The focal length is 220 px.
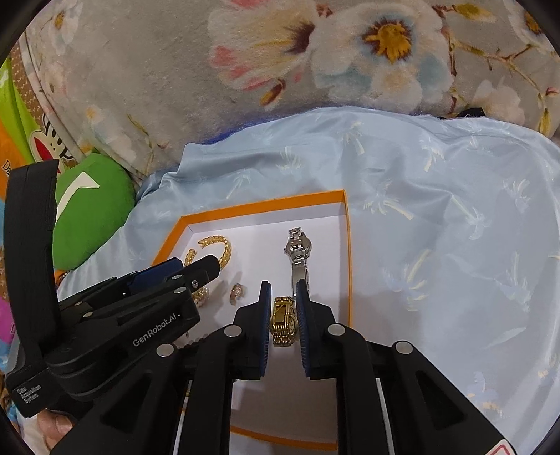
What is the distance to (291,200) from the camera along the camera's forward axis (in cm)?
22.2

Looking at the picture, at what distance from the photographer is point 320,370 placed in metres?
0.063

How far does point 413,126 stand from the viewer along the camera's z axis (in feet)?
0.691

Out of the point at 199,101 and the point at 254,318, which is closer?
the point at 254,318

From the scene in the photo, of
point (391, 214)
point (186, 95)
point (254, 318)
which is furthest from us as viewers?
point (186, 95)

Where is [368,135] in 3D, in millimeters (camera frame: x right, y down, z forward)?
(103, -108, 226)

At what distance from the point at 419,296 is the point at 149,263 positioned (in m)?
0.318

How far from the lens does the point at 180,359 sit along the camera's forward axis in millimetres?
63

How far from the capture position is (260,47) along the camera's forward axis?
235 millimetres

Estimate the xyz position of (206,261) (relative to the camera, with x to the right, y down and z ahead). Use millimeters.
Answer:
(-55, 25, 157)

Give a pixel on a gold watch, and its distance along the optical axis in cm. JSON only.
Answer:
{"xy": [283, 322], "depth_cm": 14.7}

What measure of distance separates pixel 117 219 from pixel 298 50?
0.503m

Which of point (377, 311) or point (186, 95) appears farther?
point (186, 95)

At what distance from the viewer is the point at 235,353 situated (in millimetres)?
68

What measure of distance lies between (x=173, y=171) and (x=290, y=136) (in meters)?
0.287

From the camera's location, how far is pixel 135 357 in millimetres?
68

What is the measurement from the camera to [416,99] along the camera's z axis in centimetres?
25.1

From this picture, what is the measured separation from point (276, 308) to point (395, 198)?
0.506 feet
